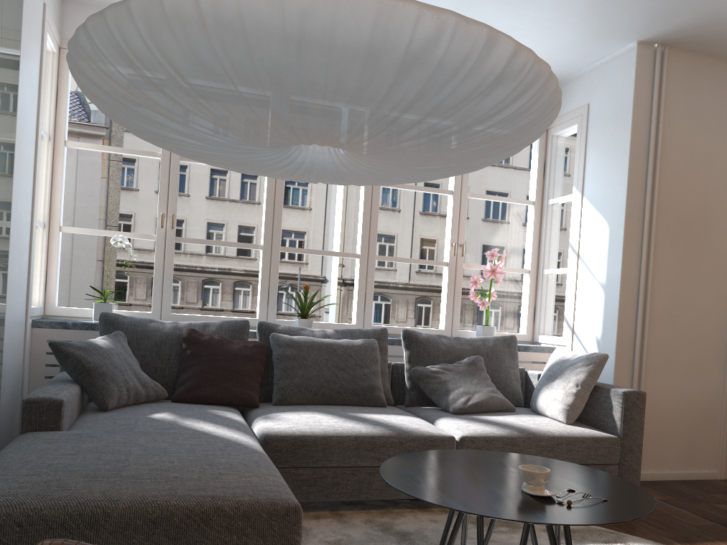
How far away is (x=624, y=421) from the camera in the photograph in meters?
3.34

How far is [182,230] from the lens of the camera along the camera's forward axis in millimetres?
58599

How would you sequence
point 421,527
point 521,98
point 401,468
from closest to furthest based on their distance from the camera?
point 521,98 < point 401,468 < point 421,527

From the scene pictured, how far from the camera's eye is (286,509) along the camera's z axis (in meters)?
1.81

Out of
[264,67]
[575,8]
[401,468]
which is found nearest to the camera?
[264,67]

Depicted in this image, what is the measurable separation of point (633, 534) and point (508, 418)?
0.84 metres

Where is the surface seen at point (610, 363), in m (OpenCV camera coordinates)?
(1.58, 0.59, 4.05)

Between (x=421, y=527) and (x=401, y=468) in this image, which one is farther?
(x=421, y=527)

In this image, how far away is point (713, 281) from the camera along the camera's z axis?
14.0 feet

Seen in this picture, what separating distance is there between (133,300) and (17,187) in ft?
191

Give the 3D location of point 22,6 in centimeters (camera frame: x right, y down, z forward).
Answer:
(-160, -125, 308)

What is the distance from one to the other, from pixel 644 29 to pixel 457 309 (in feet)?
7.04

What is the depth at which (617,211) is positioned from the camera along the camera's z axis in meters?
4.14

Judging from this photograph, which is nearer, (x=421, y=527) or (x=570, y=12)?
(x=421, y=527)

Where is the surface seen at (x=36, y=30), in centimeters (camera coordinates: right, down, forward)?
(-169, -125, 339)

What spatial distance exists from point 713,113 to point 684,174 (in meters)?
0.47

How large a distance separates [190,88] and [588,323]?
343 cm

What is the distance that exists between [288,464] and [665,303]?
2.75m

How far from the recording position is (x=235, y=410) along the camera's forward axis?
3.28 metres

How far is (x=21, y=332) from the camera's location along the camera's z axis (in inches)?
132

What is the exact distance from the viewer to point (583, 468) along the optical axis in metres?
2.22

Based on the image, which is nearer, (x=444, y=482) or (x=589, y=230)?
(x=444, y=482)

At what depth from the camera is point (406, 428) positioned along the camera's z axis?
3062 mm
